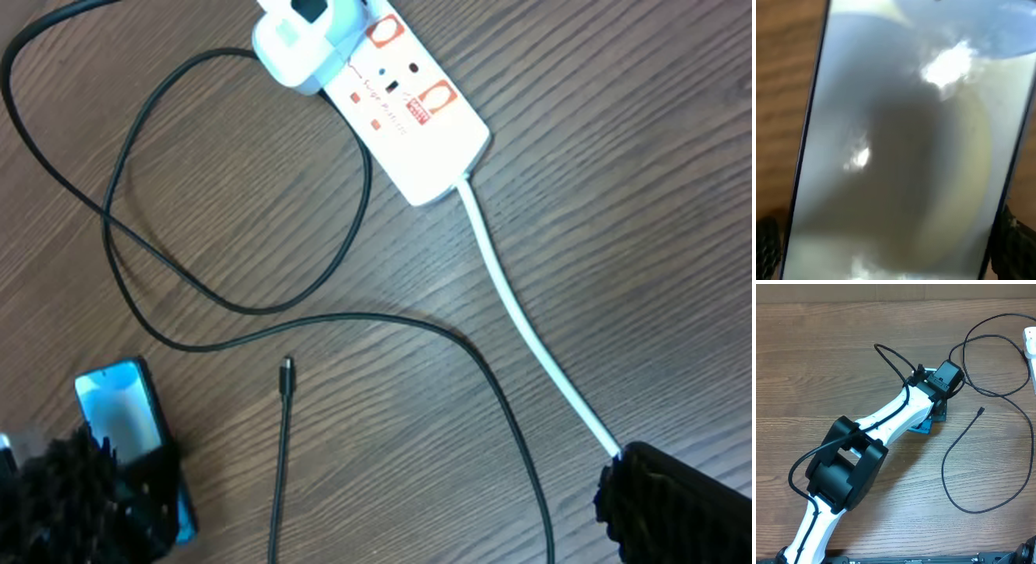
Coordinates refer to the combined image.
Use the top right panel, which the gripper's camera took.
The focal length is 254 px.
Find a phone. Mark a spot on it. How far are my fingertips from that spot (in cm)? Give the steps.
Where the fingertips would meet: pixel (874, 230), depth ≈ 9.5 cm
Phone: pixel (908, 140), depth ≈ 9.0 cm
Forward = object depth − fingertip depth = 9.0 − 9.5 = -0.5 cm
Right of the fingertips ≈ 1.2 cm
Down from the fingertips ≈ -3.4 cm
Distance = √(forward² + right² + down²) = √((-0.5)² + 1.2² + (-3.4)²) = 3.6 cm
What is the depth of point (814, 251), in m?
0.094
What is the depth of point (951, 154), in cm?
8.9
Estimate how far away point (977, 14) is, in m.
0.084
